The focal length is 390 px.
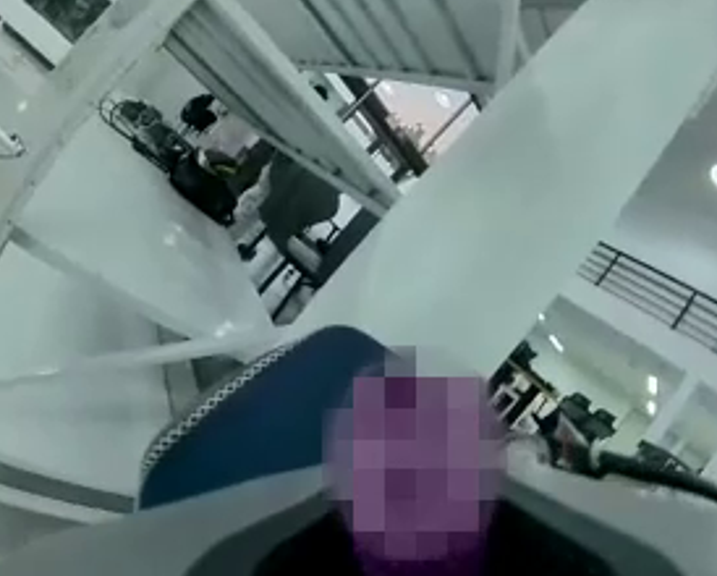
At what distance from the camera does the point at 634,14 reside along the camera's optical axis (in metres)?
0.51

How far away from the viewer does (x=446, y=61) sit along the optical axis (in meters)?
0.97

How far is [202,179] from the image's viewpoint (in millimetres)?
1351

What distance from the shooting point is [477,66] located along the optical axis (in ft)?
2.93

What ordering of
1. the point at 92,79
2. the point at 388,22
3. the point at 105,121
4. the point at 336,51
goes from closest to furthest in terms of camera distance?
the point at 92,79 < the point at 388,22 < the point at 105,121 < the point at 336,51

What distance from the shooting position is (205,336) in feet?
2.23

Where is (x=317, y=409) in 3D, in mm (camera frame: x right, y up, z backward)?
(-44, -128, -414)

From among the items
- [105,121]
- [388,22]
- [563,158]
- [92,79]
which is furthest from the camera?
[105,121]

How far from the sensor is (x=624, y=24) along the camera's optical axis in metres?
0.52

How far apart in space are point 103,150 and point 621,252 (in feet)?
23.63

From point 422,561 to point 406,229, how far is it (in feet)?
1.81

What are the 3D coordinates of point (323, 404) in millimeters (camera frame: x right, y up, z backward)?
(-39, -124, -418)

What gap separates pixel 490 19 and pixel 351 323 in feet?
2.25

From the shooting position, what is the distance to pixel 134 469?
2.714 ft

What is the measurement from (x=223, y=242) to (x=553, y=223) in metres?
1.01

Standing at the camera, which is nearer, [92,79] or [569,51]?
[92,79]

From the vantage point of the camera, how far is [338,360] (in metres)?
0.45

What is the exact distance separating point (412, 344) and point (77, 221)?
0.58 metres

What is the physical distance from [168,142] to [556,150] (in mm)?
1466

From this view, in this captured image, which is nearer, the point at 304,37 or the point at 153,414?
the point at 153,414

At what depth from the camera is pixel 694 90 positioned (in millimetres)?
577

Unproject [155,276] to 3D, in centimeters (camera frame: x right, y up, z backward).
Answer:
(-36.6, 1.8, -69.3)

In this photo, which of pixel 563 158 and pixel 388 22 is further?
pixel 388 22
